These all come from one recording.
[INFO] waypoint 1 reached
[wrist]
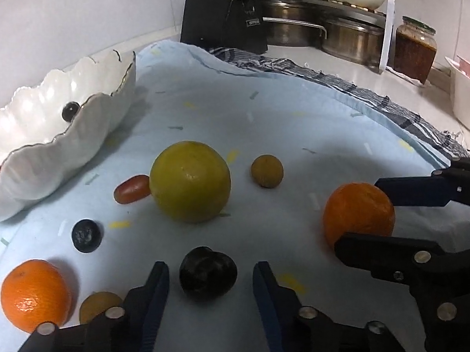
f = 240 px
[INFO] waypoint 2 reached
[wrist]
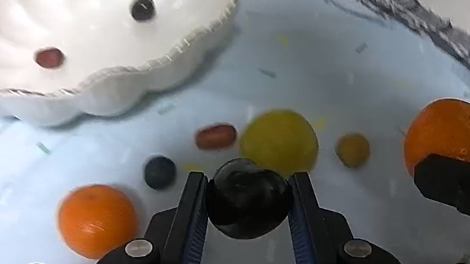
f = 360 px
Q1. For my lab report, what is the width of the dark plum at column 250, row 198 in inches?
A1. 1.1

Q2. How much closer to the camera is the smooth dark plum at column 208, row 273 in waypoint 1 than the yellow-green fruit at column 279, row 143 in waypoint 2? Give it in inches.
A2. 3.7

